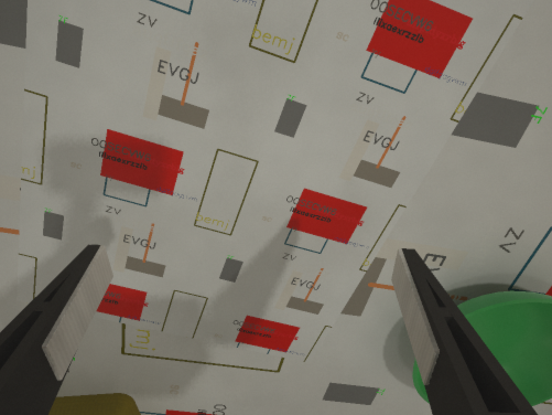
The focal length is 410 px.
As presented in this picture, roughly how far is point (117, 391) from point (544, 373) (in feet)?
1.057

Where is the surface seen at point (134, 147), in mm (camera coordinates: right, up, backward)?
(-74, 32, -213)

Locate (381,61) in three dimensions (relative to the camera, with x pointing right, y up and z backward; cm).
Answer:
(5.0, 7.0, -18.9)

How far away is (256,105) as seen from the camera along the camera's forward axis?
201 millimetres

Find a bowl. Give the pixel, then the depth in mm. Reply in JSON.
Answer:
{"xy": [532, 341], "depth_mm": 294}

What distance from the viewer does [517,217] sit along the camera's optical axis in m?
0.242

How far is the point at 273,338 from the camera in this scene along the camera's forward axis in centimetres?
29.8

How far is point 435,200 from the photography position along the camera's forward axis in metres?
0.234

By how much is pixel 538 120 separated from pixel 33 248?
0.295m

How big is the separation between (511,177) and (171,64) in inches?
7.57

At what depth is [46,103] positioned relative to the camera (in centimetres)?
19.9

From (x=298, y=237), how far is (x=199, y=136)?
0.280 feet

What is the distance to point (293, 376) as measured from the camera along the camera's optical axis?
0.324m

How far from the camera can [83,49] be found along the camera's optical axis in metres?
0.185

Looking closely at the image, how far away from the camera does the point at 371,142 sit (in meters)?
0.213
